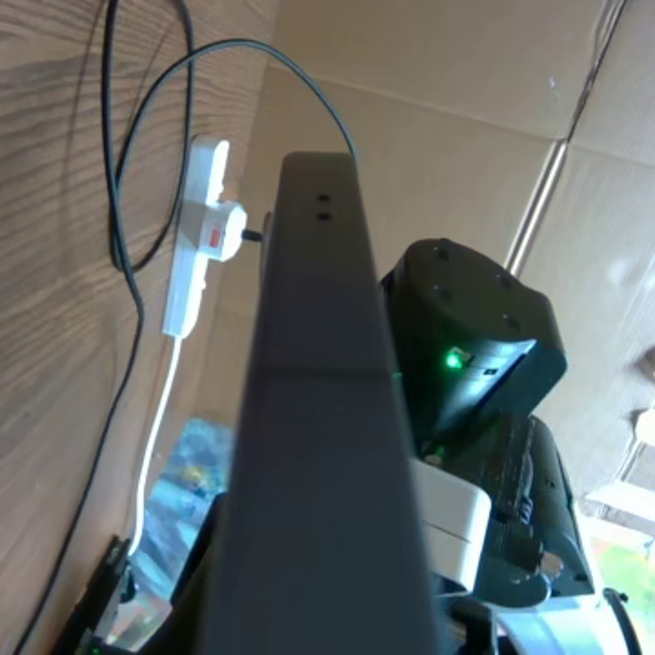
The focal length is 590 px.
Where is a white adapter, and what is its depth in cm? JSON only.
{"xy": [210, 217], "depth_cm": 55.8}
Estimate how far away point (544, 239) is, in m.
0.891
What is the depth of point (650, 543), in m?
1.055
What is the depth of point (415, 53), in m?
0.826
